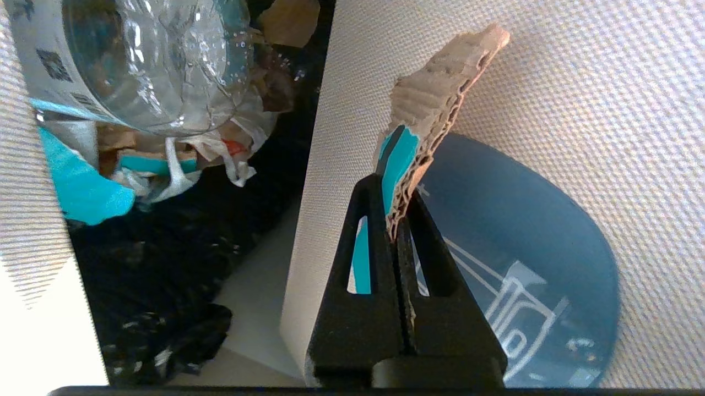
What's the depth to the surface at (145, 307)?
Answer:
24.9 centimetres.
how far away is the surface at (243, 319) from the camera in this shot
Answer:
31.1 centimetres.
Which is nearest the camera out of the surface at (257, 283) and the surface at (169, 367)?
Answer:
The surface at (169, 367).
